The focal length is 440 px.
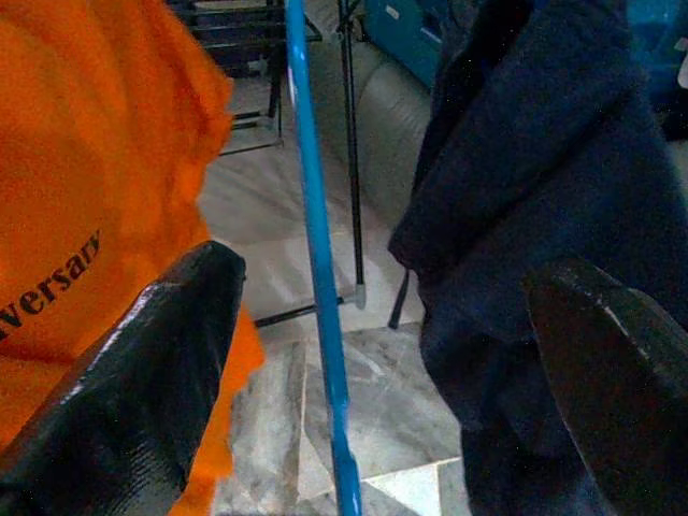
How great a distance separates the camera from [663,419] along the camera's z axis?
0.061 m

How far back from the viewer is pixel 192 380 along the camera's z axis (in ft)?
0.235

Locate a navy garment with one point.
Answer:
(516, 214)

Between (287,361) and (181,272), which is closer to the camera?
(181,272)

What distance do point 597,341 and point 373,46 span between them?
962mm

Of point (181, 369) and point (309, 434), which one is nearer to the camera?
point (181, 369)

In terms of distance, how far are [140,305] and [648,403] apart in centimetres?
7.9

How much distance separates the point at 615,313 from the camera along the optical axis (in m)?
0.071

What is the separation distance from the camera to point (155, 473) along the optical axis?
62mm

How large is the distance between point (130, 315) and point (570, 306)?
0.078 metres

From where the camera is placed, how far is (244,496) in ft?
2.366

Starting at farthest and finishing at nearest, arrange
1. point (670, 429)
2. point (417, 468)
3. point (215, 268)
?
point (417, 468) > point (215, 268) > point (670, 429)

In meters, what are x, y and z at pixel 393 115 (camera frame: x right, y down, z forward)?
(0.094, -0.271, 0.845)

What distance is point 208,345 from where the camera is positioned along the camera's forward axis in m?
0.078

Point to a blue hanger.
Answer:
(316, 269)

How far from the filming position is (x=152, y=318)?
0.066 meters

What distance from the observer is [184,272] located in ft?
0.258

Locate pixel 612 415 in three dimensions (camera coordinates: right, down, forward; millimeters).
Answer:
(44, 27, 71)
